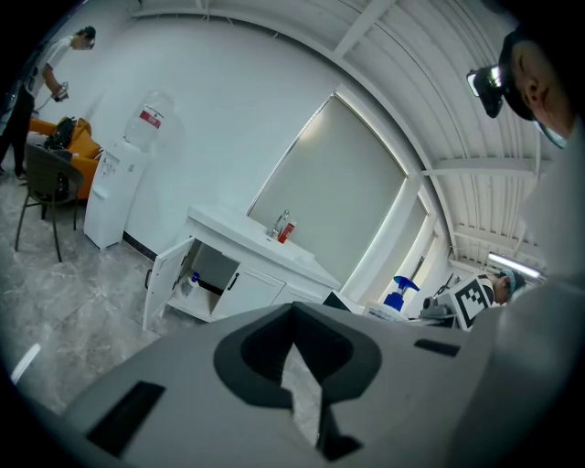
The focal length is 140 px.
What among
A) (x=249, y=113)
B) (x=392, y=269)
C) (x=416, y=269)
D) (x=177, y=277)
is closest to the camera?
(x=177, y=277)

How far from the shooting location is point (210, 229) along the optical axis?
607 mm

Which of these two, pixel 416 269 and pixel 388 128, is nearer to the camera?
pixel 388 128

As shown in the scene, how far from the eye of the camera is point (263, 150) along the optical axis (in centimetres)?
101.5

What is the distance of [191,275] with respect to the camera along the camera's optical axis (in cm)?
91.4

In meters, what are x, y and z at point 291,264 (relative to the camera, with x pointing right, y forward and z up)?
(-0.009, 0.755, -0.165)

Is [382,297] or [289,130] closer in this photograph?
[289,130]

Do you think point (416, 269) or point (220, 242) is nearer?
point (220, 242)

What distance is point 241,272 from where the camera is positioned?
2.305ft

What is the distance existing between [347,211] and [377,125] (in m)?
1.219

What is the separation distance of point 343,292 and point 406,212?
148.3 centimetres

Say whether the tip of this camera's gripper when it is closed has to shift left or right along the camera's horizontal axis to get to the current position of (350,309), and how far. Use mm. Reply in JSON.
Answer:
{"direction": "right", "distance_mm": 423}

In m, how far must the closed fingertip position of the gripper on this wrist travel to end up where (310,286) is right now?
0.797

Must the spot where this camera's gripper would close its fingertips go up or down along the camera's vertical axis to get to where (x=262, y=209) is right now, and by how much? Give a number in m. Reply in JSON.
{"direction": "up", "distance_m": 0.287}

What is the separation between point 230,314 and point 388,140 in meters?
2.515

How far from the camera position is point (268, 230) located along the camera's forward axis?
1.154 meters

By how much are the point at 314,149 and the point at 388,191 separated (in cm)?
122.2

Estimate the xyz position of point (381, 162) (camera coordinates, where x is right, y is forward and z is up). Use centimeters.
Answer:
(119.8, 155.0, 98.4)

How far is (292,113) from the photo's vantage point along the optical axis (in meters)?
1.012

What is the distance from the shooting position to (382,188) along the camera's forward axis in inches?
64.52

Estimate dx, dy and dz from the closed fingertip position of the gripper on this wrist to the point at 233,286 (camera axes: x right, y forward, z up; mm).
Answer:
(-337, 597, -234)

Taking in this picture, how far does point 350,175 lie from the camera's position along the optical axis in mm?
1443

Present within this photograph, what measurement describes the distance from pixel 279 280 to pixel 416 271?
338.0 centimetres

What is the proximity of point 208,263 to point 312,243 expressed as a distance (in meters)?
1.025

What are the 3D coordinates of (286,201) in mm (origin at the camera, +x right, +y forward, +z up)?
(-60, 1298, 321)

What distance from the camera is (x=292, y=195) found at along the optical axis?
130.3 cm

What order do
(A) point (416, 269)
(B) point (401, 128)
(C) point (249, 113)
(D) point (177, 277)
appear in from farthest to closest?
(A) point (416, 269), (B) point (401, 128), (C) point (249, 113), (D) point (177, 277)
